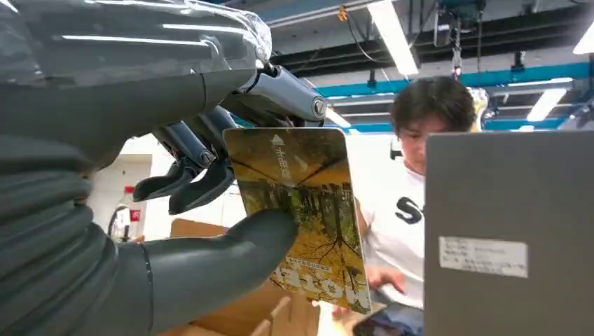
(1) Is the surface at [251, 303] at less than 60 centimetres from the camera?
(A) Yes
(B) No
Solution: A
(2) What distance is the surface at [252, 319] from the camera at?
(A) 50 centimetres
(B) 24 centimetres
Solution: B
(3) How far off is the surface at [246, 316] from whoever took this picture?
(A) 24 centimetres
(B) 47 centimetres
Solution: A
